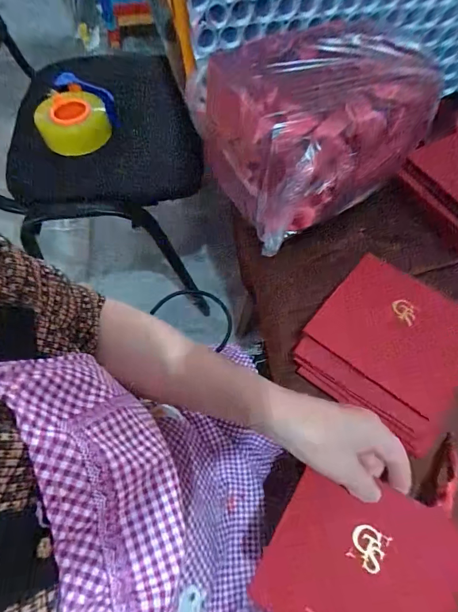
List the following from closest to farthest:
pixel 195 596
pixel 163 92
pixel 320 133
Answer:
pixel 195 596 < pixel 320 133 < pixel 163 92

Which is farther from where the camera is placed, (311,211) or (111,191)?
(111,191)

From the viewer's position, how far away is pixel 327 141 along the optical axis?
1.139ft

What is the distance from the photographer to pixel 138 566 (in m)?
0.197

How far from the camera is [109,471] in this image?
0.200m

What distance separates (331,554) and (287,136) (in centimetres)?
38.6

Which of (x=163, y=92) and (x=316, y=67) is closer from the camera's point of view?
(x=316, y=67)

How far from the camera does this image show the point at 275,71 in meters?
0.396

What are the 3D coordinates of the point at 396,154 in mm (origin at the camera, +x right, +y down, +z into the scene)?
(200, -181, 410)

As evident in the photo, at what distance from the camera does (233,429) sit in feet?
1.340

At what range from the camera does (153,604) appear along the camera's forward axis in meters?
0.176

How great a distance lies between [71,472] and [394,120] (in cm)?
43.6

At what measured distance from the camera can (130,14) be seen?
1.306m

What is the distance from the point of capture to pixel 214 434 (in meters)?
0.399

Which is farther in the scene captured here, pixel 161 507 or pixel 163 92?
pixel 163 92

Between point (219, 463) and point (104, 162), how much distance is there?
0.803 metres

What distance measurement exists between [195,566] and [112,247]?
1057 mm

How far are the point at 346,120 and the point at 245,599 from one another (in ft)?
1.586

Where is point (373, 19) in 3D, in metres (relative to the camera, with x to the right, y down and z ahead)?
(0.197, -0.389, 0.466)

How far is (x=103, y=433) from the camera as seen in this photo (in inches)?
8.44

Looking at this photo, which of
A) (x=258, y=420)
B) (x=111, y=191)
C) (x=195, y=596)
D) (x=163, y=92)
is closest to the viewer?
(x=258, y=420)

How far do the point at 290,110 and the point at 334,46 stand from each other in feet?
0.369

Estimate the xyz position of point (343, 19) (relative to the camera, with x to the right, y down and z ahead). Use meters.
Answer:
(0.152, -0.378, 0.453)
